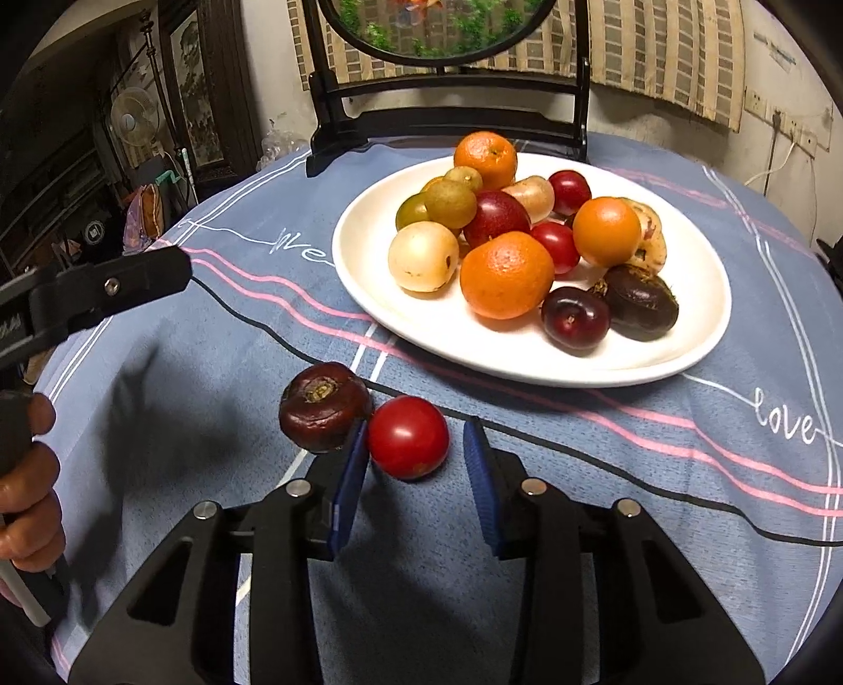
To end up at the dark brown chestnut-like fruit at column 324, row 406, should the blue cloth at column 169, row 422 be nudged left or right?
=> Right.
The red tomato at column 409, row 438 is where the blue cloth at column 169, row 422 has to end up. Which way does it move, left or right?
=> Right.
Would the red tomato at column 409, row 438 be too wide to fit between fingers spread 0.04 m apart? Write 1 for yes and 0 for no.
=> 0
